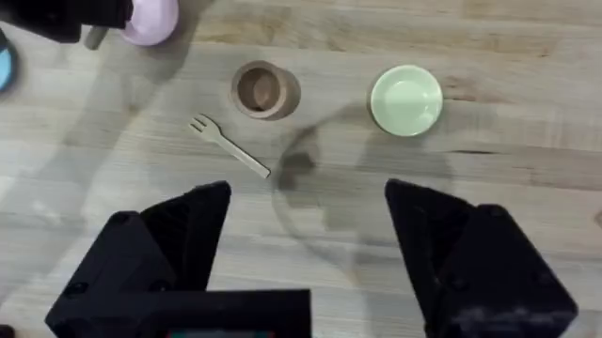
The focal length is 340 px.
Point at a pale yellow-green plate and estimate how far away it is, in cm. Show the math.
Position in the image: (406, 97)
Edges: (370, 100), (442, 100)
Apparent size = 442 - 370 = 72 px
True size: about 8.1 cm
Distance from the camera = focal length * true size / apparent size = 340 * 8.1 / 72 = 38.2 cm
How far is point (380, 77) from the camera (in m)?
0.39
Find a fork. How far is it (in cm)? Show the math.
Position in the image: (203, 126)
Edges: (193, 118), (266, 177)
Apparent size = sqrt((266 - 193)^2 + (177 - 118)^2) = 94 px
True size: about 11.4 cm
Distance from the camera = focal length * true size / apparent size = 340 * 11.4 / 94 = 41.2 cm
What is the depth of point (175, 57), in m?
0.41
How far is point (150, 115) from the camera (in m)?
0.42
